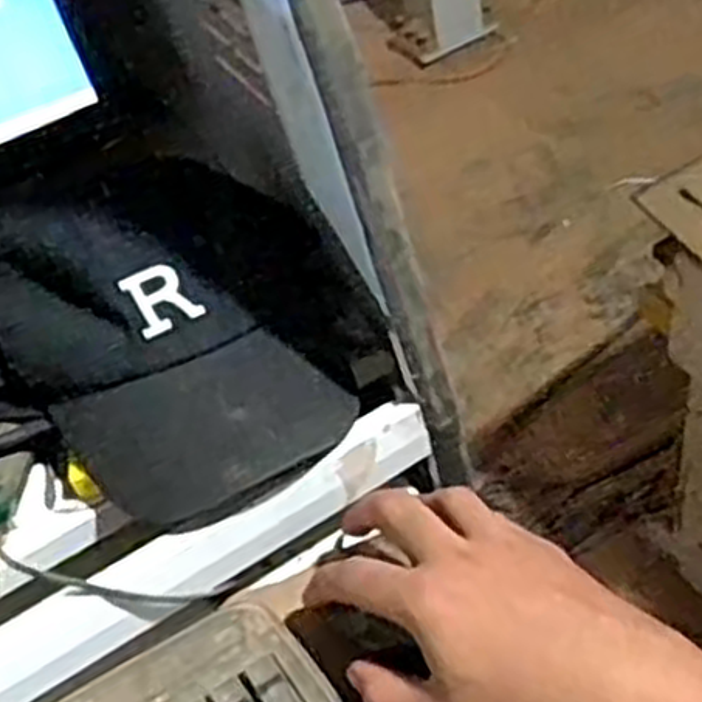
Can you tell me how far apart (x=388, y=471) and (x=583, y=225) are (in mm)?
1844

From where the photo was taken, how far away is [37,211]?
59.3 cm

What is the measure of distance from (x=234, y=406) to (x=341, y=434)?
57 millimetres

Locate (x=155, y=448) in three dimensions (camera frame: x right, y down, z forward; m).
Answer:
(-0.096, 0.050, 0.550)

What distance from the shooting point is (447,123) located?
242.7cm

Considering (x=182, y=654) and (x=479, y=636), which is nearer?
(x=479, y=636)

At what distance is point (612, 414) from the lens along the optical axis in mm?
1786

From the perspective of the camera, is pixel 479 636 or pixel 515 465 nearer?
pixel 479 636

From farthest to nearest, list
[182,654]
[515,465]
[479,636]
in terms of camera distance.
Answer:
[515,465], [182,654], [479,636]

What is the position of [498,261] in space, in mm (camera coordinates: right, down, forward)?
(328, -196, 2368)

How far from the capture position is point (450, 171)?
2.414 m

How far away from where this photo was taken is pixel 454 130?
7.993 ft

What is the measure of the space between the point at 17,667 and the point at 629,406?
136.2cm

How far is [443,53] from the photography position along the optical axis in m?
2.784

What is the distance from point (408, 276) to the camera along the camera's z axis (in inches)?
20.70

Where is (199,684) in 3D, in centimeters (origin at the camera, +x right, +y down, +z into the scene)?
(-7.5, 16.7, 53.8)

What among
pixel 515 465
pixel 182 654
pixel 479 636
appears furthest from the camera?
pixel 515 465

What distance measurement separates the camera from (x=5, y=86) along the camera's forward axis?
66.1 centimetres

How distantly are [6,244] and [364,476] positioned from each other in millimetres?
223

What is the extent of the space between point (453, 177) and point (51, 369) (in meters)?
1.913

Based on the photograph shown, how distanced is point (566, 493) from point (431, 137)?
913mm

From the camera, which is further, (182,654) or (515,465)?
(515,465)

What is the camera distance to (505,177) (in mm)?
2419
